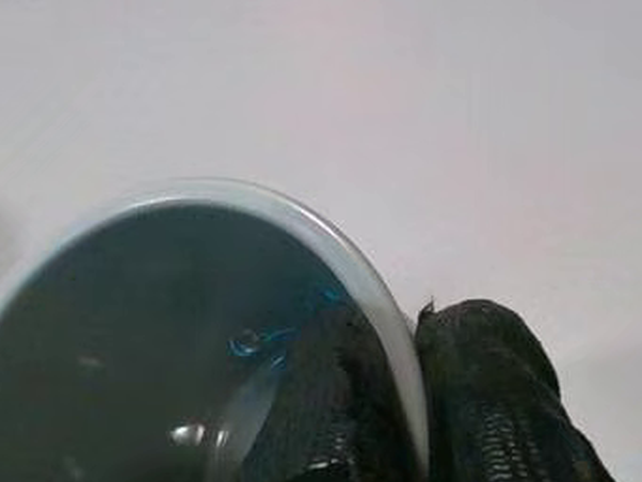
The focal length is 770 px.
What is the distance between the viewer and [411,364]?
80 millimetres

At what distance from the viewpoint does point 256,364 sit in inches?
5.88

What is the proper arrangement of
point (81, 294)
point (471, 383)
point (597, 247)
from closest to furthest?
point (471, 383) < point (81, 294) < point (597, 247)

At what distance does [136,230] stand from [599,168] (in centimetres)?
21.6

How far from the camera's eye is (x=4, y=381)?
11.9cm

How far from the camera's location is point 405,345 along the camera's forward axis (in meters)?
0.082

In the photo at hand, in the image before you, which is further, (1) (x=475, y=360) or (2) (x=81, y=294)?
(2) (x=81, y=294)

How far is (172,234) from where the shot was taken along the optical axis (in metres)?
0.117

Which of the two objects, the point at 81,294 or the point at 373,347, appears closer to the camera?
the point at 373,347

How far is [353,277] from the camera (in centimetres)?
8.8

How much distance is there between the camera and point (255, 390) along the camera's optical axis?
0.497ft

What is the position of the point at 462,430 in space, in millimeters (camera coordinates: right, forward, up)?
(13, 67, -17)

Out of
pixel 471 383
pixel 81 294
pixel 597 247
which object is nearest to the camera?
pixel 471 383

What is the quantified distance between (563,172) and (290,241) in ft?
0.692

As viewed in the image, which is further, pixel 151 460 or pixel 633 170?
pixel 633 170

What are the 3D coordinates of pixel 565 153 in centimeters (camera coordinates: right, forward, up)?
(9.5, 29.5, 3.4)

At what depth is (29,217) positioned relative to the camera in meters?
0.358

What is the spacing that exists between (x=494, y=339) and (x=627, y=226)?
0.205m

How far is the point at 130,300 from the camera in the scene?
5.09 inches

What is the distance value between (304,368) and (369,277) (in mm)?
17

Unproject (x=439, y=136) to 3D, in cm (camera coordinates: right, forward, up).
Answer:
(5.0, 32.3, 4.4)

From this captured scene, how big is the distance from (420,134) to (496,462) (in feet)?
0.893
